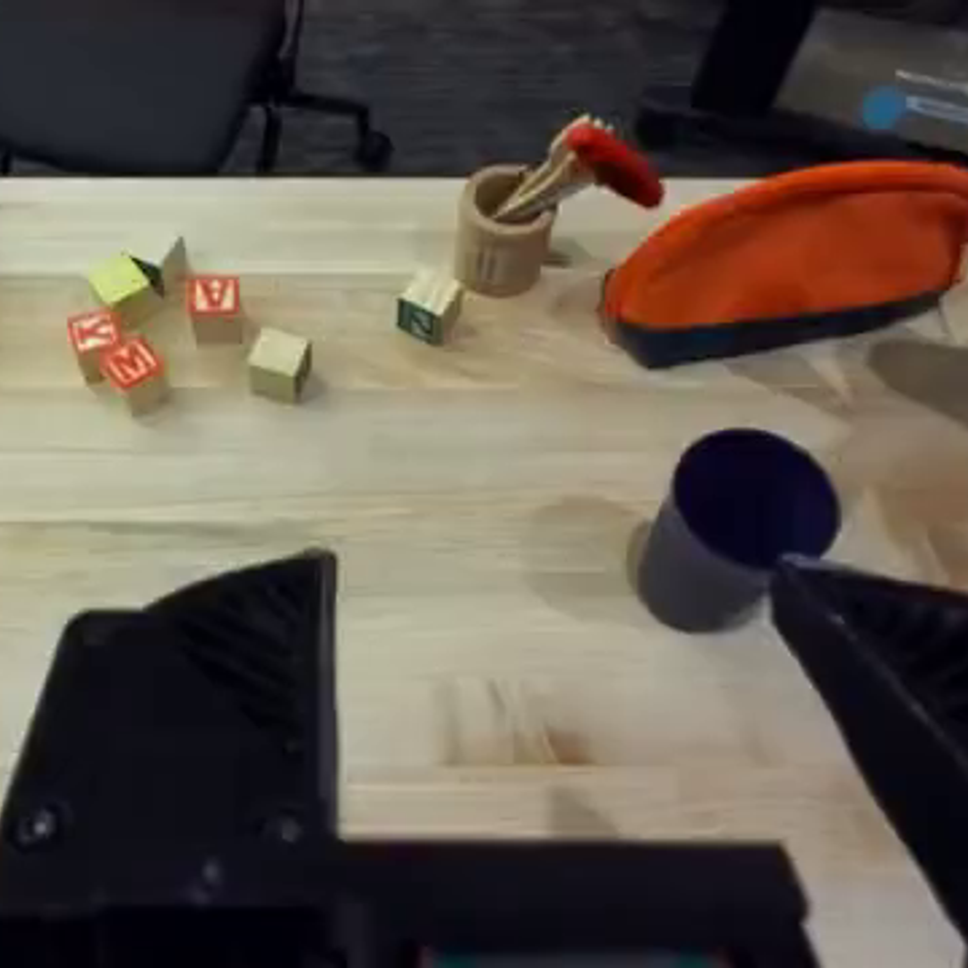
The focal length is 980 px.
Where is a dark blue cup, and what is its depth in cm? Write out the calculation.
Location: (751, 512)
Edges: (638, 591), (811, 457)
Apparent span = √((811 − 638)² + (591 − 457)²) = 219 px
Physical span ≈ 11.0 cm
Distance = focal length × physical span / apparent span = 980 × 11.0 / 219 = 49.2 cm
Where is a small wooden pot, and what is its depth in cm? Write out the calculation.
Location: (498, 251)
Edges: (457, 226), (548, 234)
Apparent span = √((548 − 457)² + (234 − 226)²) = 91 px
Physical span ≈ 5.6 cm
Distance = focal length × physical span / apparent span = 980 × 5.6 / 91 = 60.3 cm
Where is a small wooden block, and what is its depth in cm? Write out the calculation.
Location: (278, 361)
Edges: (269, 395), (288, 333)
Apparent span = √((288 − 269)² + (395 − 333)²) = 65 px
Physical span ≈ 3.8 cm
Distance = focal length × physical span / apparent span = 980 × 3.8 / 65 = 57.3 cm
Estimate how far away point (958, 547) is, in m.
0.551
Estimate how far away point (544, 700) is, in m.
0.510
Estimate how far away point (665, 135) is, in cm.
191.0
